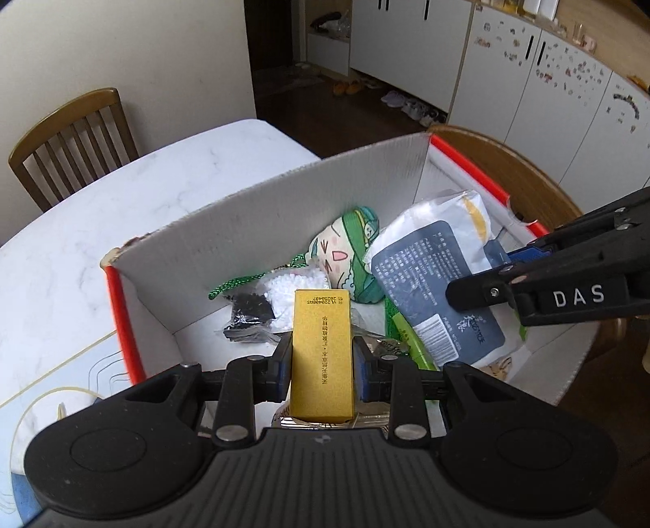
Q1. Along the viewing direction, how far away is the spot at pixel column 118, row 147 in inches? Just the number.
A1. 32.8

Q2. How much distance lies between the spot at pixel column 423, row 57 and the spot at pixel column 297, row 366, point to point in inches? Just the number.
A2. 82.3

Q3. By what amount is the spot at pixel column 423, row 57 deeper than the spot at pixel column 332, row 213 in inches? Just the number.
A3. 49.9

Q4. How far into the scene is the spot at pixel column 254, row 127, counting from the camera in inches? Just the number.
A4. 17.4

Q5. Report the point-to-point distance between the spot at pixel column 254, row 127 and the spot at pixel column 118, row 147. Give it in inches. Just the number.
A5. 29.7

Q6. What's the depth to the spot at pixel column 514, row 83 in inches? Just the number.
A6. 45.1

Q7. distance camera the spot at pixel column 387, row 76
Give it in inches. Just the number.
A7. 73.3

